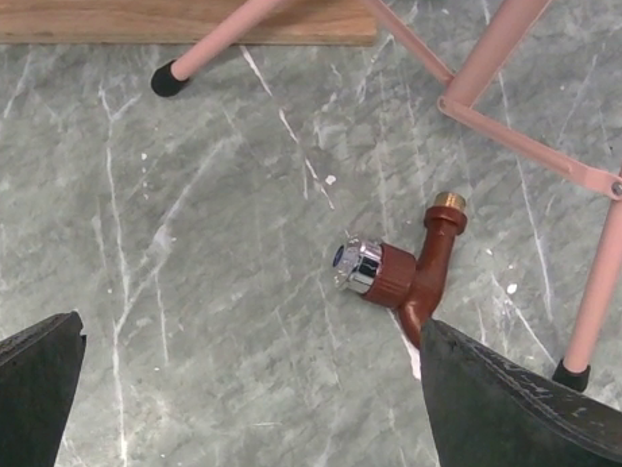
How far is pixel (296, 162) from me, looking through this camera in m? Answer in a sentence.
Relative to the camera, pixel (296, 162) sits at a depth of 0.408 m.
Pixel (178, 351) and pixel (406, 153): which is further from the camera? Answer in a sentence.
Looking at pixel (178, 351) and pixel (406, 153), the one further back is pixel (406, 153).
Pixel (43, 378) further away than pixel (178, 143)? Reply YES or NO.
NO.
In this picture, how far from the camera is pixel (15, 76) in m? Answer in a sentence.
The z-distance from the camera to pixel (15, 76) is 0.398 m.
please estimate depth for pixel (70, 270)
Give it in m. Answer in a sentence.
The estimated depth of pixel (70, 270) from the camera is 0.358 m.
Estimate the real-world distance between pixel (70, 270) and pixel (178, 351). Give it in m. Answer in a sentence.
The distance separating pixel (70, 270) and pixel (178, 351) is roughly 0.086 m.
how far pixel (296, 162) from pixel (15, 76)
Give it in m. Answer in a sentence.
The direct distance between pixel (296, 162) and pixel (15, 76) works out to 0.206 m.
